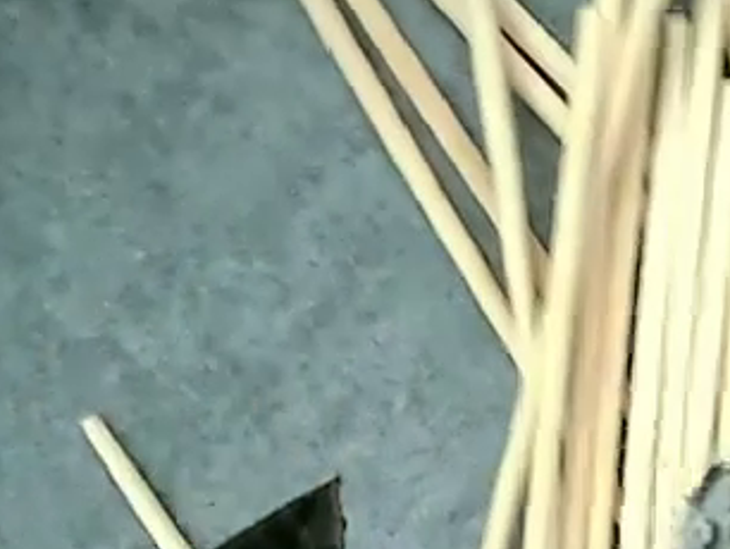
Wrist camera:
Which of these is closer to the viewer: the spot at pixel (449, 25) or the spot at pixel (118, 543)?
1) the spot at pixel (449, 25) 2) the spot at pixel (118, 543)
1)
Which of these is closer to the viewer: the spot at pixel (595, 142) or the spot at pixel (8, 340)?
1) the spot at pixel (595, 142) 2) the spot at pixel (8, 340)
1)
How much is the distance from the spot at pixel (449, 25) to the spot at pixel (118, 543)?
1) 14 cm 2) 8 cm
1)
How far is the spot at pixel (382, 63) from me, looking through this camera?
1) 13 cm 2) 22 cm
2)
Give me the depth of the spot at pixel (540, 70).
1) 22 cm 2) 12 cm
1)
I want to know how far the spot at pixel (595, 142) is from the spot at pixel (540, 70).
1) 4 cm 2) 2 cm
2)
